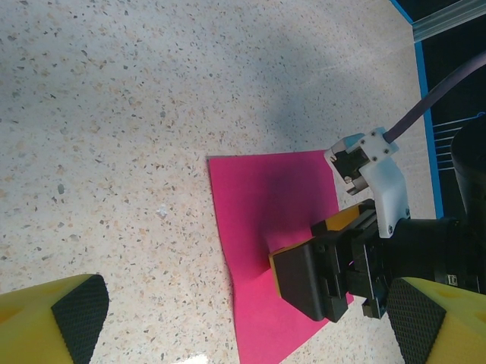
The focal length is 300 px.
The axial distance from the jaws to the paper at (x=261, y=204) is 168 mm.
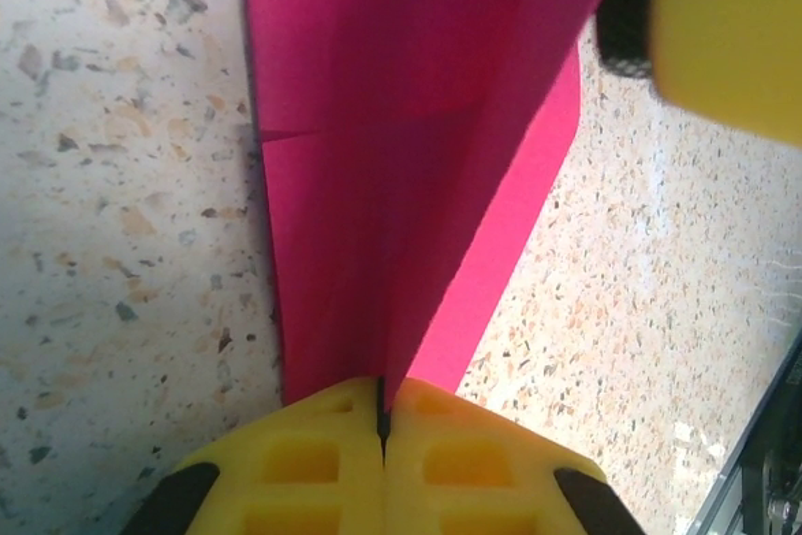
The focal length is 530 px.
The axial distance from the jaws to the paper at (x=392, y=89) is 30 mm.
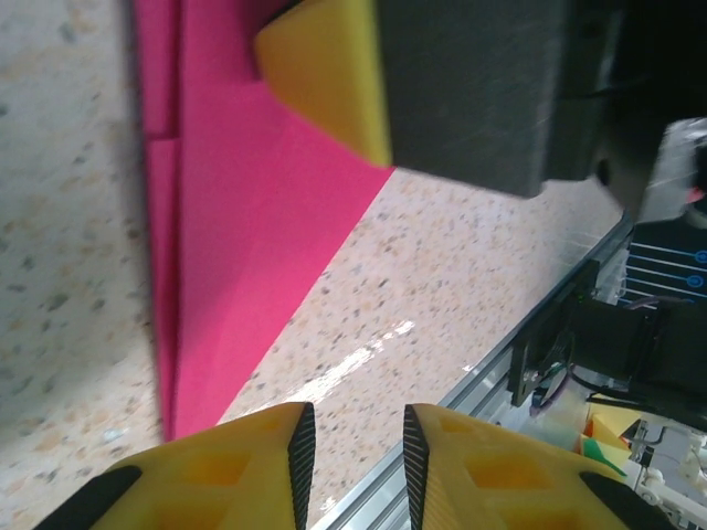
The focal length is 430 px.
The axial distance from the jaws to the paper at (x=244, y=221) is 42 mm.
